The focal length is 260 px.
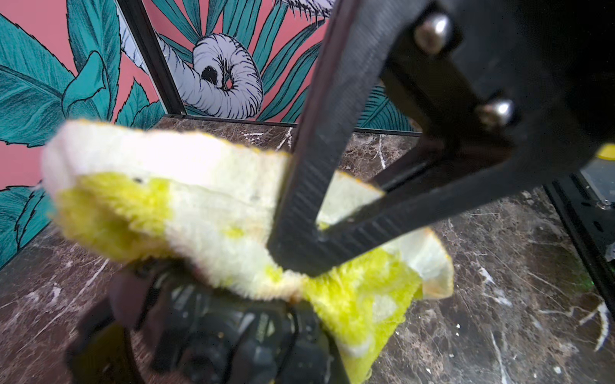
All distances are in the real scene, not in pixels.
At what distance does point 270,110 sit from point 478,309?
0.526 meters

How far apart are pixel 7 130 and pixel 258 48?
40.5cm

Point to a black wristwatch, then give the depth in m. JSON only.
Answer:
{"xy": [221, 333], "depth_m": 0.060}

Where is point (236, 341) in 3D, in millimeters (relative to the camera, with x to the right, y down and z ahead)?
(-17, 33, 60)

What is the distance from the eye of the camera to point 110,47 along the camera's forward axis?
498mm

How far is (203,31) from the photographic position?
1.731 feet

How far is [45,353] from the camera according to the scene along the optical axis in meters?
0.270

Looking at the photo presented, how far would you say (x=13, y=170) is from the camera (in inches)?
15.09

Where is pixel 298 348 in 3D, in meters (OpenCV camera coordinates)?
(-0.002, 0.036, 0.063)

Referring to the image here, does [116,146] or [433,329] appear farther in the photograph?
[433,329]

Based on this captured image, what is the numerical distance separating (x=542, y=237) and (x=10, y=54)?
0.746m

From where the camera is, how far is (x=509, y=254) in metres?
0.306

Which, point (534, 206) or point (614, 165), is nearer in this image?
point (534, 206)

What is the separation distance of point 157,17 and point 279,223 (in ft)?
2.099

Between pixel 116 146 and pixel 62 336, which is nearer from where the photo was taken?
pixel 116 146

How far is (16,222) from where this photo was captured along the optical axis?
0.389 meters

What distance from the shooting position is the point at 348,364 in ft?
0.276

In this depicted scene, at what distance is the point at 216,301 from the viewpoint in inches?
2.47
